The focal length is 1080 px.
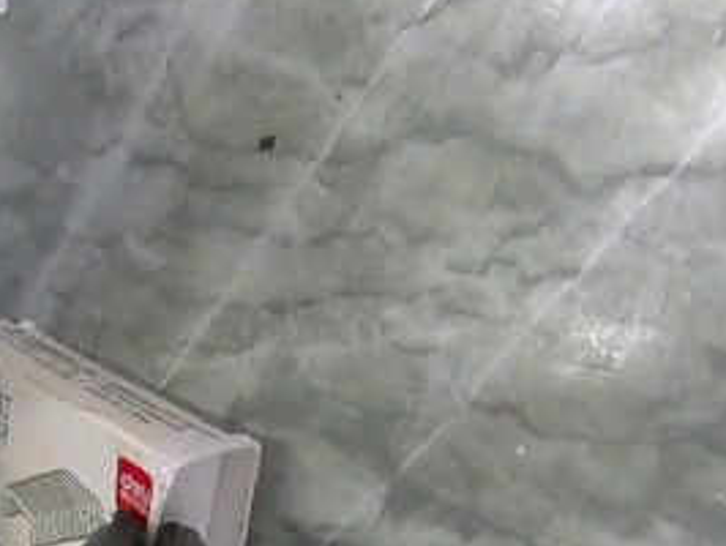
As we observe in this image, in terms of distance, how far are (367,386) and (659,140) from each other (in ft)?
0.15

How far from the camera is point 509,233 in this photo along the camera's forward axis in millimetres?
128

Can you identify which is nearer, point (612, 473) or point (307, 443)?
point (612, 473)

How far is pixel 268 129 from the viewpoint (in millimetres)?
145

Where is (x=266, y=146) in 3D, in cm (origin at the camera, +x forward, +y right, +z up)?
(14.5, -1.3, 1.7)

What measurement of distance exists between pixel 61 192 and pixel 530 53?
0.258ft

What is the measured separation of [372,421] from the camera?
14.1cm

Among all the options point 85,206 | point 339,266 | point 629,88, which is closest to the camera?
point 629,88

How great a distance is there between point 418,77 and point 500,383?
3.7 centimetres

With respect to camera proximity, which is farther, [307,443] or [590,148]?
[307,443]

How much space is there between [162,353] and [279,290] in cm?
2.5

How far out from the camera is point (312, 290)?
143 millimetres

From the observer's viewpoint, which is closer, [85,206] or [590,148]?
[590,148]

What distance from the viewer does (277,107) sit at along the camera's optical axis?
144 millimetres

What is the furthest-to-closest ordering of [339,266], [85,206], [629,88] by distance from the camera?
1. [85,206]
2. [339,266]
3. [629,88]

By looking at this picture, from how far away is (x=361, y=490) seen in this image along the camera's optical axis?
0.467 ft

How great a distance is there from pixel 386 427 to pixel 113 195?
56mm

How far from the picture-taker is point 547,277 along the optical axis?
0.13m

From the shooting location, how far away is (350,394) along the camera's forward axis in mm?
142

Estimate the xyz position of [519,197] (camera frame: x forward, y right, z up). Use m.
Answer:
(0.127, 0.017, 0.008)

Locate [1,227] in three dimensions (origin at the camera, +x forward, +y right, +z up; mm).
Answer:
(176, -61, 8)

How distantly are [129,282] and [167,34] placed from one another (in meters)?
0.04

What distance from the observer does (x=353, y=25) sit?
137 mm
